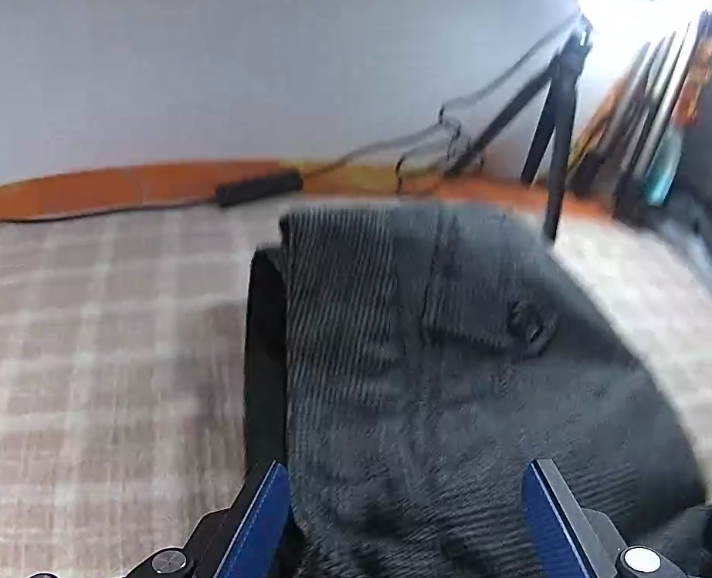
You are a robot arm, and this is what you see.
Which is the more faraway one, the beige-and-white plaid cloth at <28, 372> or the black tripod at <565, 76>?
black tripod
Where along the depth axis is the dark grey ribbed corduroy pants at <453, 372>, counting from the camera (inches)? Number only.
7.5
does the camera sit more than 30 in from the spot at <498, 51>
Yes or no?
No.
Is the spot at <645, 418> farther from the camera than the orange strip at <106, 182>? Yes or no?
No.
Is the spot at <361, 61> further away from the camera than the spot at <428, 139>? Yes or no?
No.
